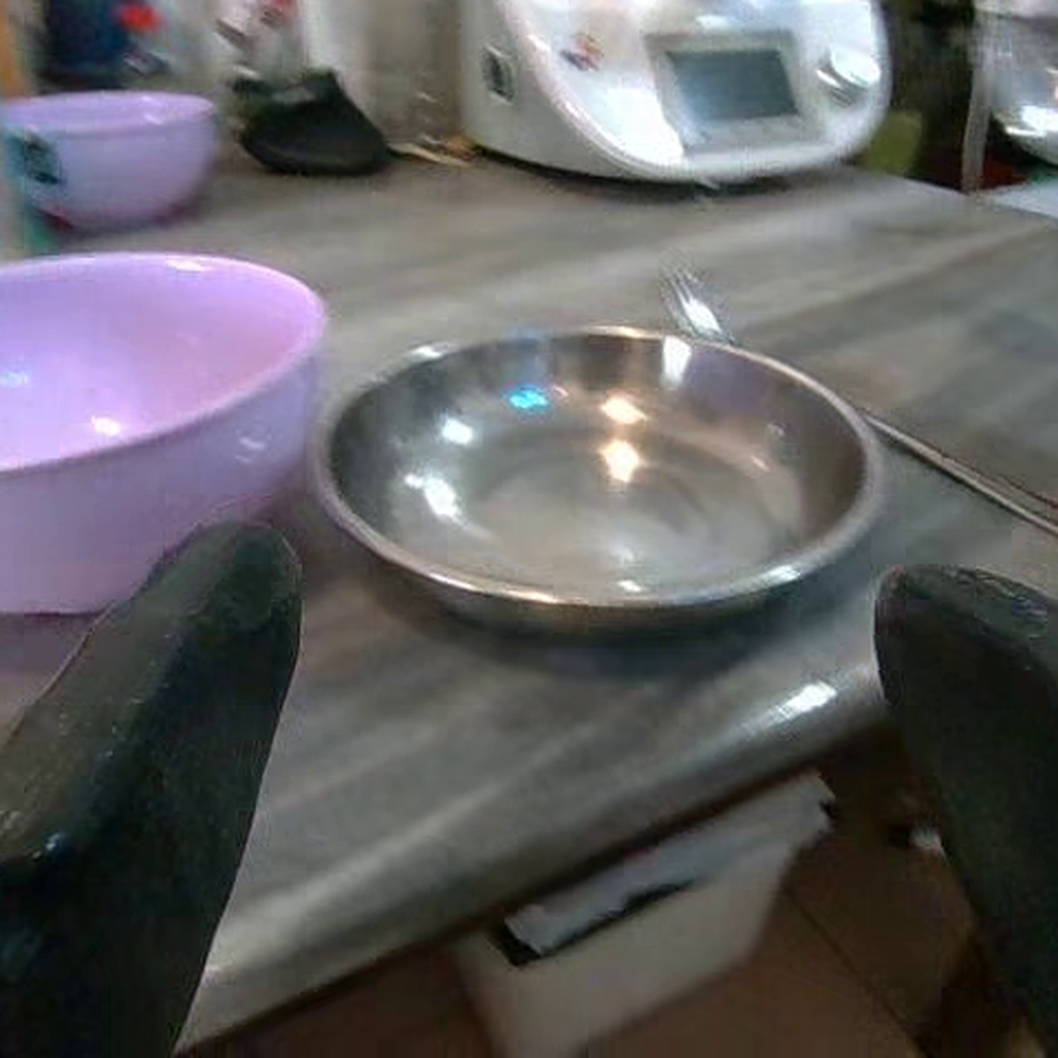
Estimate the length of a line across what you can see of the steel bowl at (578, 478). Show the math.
Physical size ≈ 15.0 cm
Endpoints: (314, 478), (882, 478)
Size in pixels = 882 - 314 = 568 px
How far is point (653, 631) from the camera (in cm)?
21.1
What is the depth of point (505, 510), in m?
0.27
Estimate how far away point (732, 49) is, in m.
0.59
